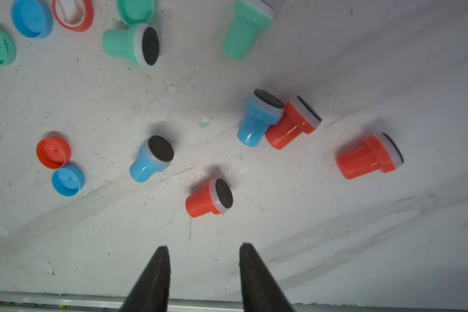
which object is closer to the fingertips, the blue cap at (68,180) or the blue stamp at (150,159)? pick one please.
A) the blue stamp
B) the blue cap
A)
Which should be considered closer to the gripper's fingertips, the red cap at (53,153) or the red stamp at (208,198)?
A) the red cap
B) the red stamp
B)
